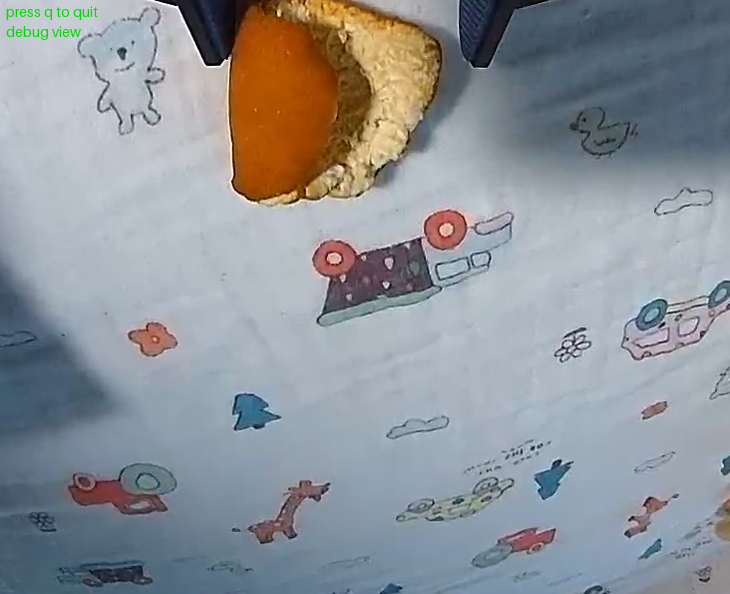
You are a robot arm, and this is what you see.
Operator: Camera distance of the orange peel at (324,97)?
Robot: About 4.4 inches from the camera.
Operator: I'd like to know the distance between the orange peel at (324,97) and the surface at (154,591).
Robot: Estimated: 11.0 inches.
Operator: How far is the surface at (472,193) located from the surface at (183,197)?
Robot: I get 2.9 inches.
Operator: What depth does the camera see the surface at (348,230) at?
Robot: The depth is 6.2 inches.
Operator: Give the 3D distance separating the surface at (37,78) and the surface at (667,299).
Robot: It's about 8.0 inches.
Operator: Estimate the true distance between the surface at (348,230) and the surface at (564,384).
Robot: Around 4.3 inches, point to point.
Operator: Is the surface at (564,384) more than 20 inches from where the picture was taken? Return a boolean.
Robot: false
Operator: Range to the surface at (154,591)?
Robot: Depth: 11.2 inches.
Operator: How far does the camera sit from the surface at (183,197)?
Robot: Its depth is about 5.6 inches.
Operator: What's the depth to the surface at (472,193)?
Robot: It's about 6.1 inches away.
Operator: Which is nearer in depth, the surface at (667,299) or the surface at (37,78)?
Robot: That's the surface at (37,78).
